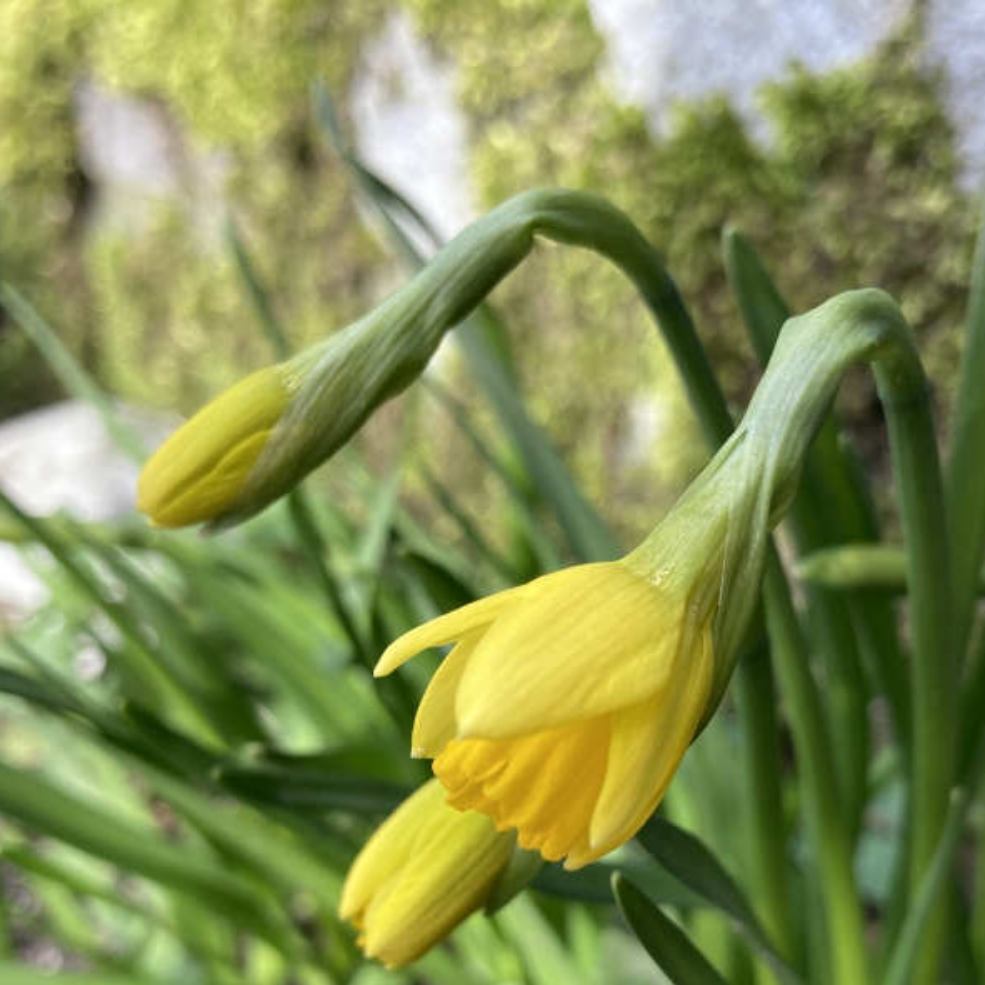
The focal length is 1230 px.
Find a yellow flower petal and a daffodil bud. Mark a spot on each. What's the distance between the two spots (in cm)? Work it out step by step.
Yellow flower petal: at (570, 654), depth ≈ 16.6 cm
Daffodil bud: at (637, 622), depth ≈ 16.9 cm
Gap across the image ≈ 1.0 cm
Depth gap = 16.9 − 16.6 = 0.3 cm
Total distance = √(gap across the image² + depth gap²) = √(1.0² + 0.3²) = 1.0 cm
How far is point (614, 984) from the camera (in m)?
0.337
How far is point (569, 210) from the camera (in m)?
0.204
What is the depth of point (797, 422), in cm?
17.3
